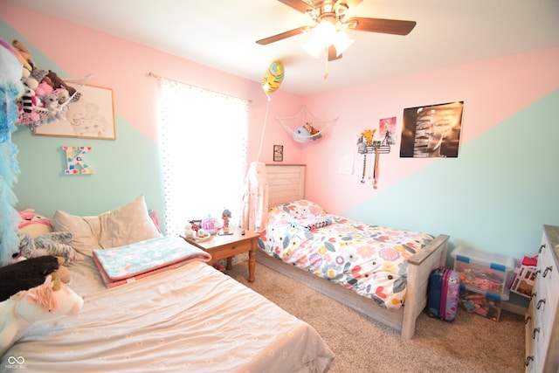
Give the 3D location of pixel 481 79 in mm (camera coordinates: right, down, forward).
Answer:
(2141, -1128, 2477)

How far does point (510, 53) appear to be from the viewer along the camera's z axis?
7.51ft

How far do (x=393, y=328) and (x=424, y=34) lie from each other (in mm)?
2558

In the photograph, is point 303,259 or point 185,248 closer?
point 185,248

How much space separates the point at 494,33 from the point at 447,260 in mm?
2303

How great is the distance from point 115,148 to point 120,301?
1.54 metres

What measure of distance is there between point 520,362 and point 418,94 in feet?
8.87

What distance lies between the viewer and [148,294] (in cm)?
141

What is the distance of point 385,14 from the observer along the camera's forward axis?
1732 mm

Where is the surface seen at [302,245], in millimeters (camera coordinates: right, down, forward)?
(267, 676, 2701)

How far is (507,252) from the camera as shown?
2.43 m

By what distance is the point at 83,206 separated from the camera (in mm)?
2129

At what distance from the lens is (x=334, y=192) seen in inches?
149

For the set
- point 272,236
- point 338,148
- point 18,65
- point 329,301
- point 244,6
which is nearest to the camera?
point 18,65

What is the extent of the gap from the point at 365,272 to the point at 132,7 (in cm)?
288

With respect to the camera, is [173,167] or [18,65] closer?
[18,65]

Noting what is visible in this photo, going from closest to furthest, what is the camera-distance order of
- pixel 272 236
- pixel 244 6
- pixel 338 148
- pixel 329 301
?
pixel 244 6, pixel 329 301, pixel 272 236, pixel 338 148

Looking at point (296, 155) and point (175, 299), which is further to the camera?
point (296, 155)

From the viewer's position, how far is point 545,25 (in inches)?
70.9

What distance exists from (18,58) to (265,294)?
2610mm

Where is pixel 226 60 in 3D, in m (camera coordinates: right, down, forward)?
(-0.60, -1.43, 2.65)

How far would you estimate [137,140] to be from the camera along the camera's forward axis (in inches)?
93.7

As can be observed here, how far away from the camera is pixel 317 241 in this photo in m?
2.62
